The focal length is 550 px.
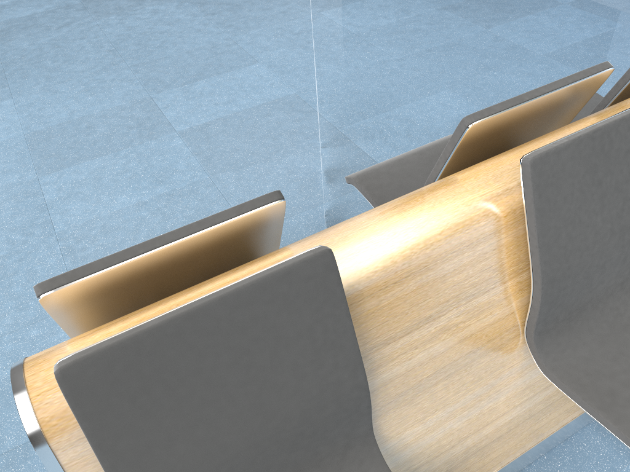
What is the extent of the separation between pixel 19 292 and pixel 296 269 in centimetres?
169

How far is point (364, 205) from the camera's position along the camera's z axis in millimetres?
2437

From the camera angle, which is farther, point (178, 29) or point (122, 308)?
point (178, 29)

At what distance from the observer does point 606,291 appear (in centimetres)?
142

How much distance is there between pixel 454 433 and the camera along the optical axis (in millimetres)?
1372

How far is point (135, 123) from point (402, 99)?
59.6 inches

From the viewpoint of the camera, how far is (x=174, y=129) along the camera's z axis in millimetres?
3013

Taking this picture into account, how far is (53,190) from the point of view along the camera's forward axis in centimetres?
267

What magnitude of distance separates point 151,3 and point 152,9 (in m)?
0.15

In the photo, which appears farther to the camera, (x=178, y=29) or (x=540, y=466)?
(x=178, y=29)

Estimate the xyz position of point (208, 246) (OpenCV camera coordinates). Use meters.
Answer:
(-0.22, 0.02, 1.10)

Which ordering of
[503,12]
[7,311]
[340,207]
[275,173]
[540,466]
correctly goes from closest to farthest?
1. [540,466]
2. [7,311]
3. [340,207]
4. [275,173]
5. [503,12]

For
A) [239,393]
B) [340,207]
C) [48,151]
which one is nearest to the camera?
[239,393]

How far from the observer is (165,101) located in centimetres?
325

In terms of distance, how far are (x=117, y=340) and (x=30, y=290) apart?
1573 mm

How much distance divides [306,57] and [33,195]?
1.87m

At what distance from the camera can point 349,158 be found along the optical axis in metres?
2.71

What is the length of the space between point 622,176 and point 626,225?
131 mm

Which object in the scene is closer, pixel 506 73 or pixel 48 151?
pixel 48 151

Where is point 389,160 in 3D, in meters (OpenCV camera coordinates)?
(0.27, -0.28, 2.01)

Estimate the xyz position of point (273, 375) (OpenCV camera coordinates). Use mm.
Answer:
(-75, 253, 987)

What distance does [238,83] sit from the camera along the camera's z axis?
11.0 ft

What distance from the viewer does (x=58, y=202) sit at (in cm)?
260
